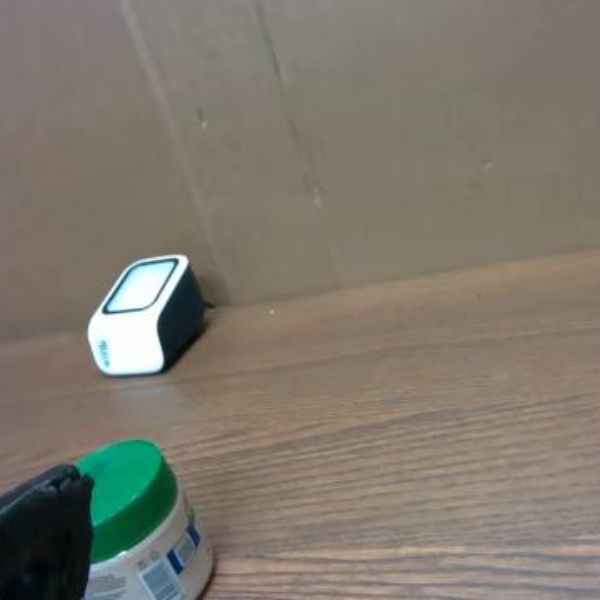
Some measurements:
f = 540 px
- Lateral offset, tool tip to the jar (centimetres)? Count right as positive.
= -11.5
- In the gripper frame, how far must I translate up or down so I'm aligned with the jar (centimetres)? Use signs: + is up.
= -16.2
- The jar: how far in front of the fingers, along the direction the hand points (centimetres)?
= 12.3
